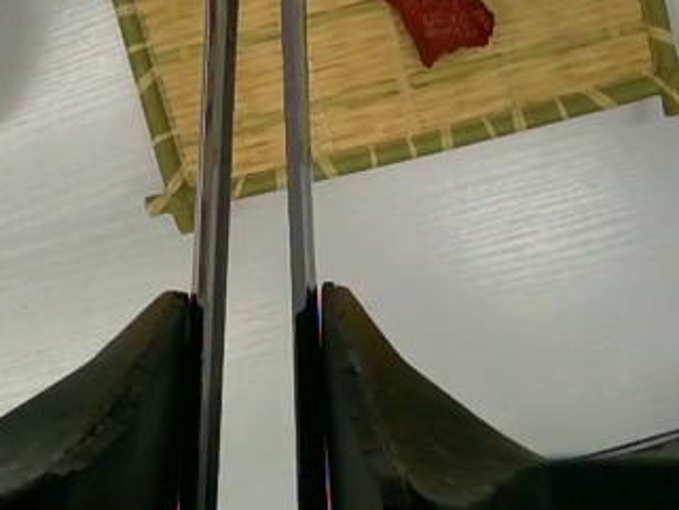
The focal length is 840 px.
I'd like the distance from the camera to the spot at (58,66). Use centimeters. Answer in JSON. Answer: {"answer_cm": 34.1}
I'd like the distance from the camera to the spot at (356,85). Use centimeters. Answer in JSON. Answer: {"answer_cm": 34.1}
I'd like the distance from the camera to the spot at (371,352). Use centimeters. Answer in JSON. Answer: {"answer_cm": 11.3}
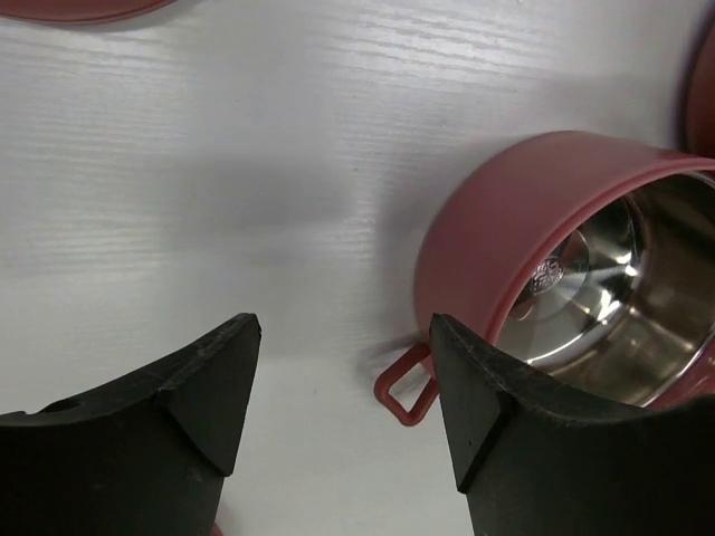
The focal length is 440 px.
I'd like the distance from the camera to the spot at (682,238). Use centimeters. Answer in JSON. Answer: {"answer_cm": 21.4}
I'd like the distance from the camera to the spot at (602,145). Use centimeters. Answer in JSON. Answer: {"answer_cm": 18.0}
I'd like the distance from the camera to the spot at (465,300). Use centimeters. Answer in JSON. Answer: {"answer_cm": 17.8}
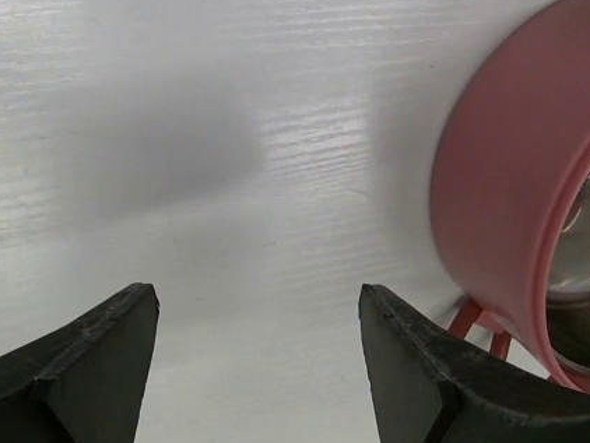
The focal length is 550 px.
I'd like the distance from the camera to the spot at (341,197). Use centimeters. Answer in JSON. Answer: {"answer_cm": 20.9}
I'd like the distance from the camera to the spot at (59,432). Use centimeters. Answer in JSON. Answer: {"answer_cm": 8.5}
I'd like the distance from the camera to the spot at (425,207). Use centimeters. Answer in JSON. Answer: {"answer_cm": 22.1}
